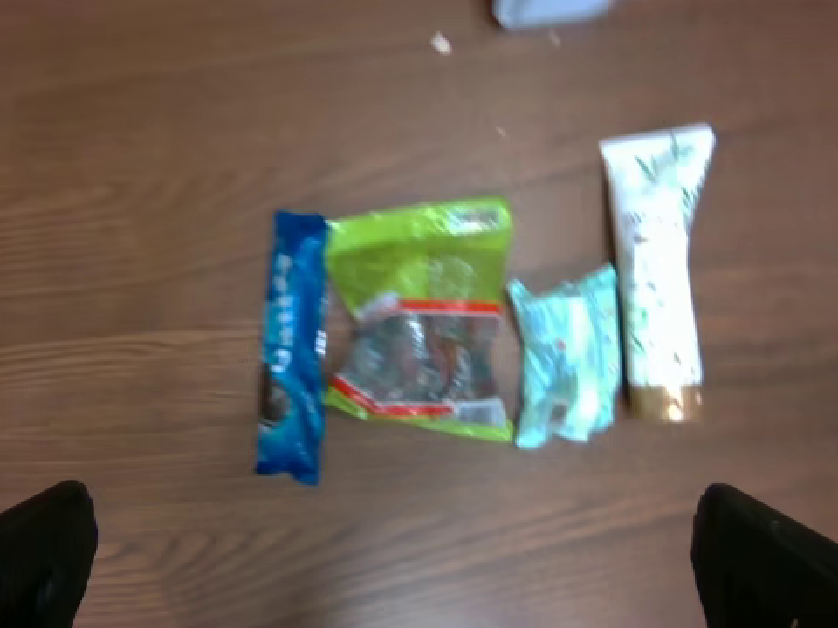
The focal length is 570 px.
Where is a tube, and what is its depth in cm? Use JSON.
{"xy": [657, 163], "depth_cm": 41.6}
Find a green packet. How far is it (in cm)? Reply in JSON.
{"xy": [416, 255], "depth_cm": 41.1}
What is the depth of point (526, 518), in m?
0.434
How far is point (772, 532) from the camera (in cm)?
7.2
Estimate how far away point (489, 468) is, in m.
0.436
